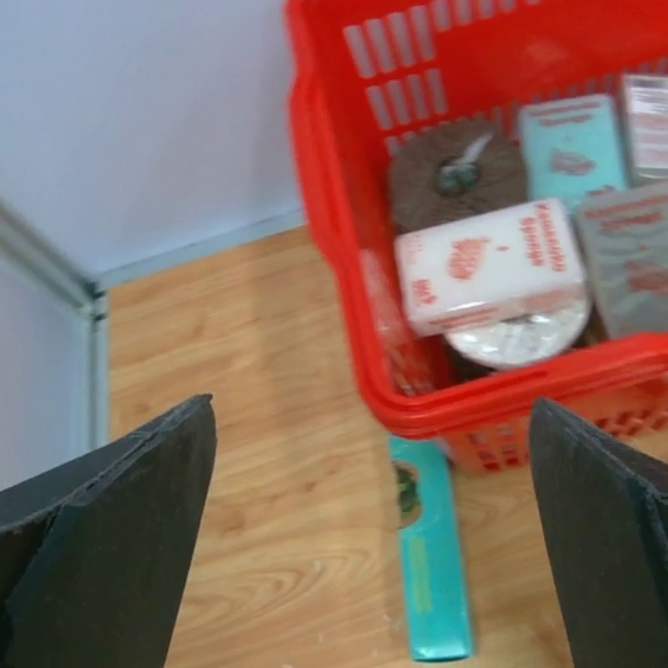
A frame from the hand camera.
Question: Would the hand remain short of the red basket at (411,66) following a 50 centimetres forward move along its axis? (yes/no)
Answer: No.

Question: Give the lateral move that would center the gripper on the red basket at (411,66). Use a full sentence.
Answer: The horizontal offset in the image from the tool tip to the red basket at (411,66) is 2.7 centimetres to the right.

